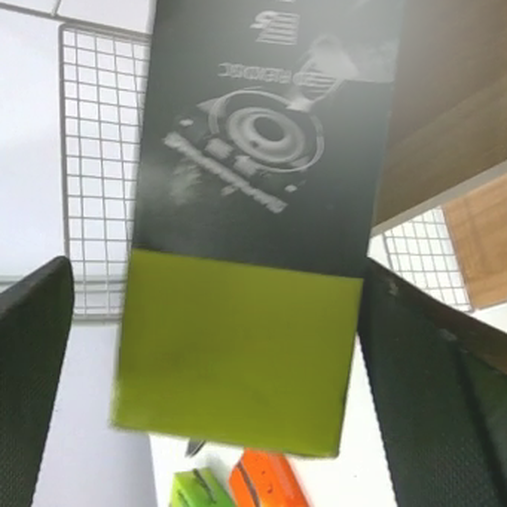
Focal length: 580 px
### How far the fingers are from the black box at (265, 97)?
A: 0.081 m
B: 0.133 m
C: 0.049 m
C

